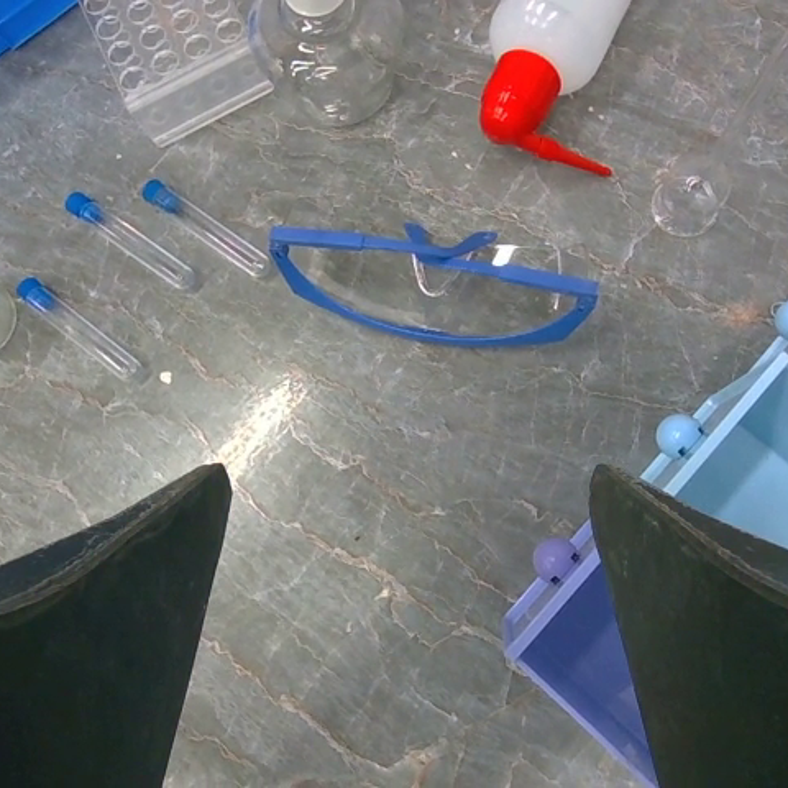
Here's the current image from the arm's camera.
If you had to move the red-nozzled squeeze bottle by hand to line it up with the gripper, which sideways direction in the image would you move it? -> left
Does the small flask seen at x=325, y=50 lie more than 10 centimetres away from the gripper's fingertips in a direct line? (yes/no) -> yes
